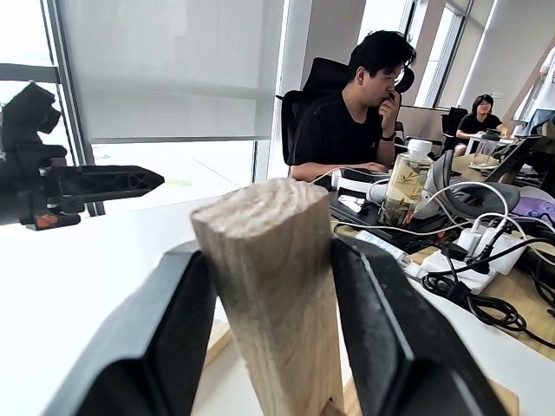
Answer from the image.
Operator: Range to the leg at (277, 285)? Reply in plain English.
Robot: The distance from the camera to the leg at (277, 285) is 8.1 centimetres.
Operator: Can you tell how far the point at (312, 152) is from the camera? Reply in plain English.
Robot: The distance between the lens and the point at (312, 152) is 112.2 centimetres.
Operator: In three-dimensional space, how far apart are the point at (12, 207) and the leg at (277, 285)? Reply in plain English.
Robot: The distance from the point at (12, 207) to the leg at (277, 285) is 21.0 centimetres.
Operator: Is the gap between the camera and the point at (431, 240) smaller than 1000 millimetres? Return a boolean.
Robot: True
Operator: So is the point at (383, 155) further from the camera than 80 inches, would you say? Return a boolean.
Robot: False
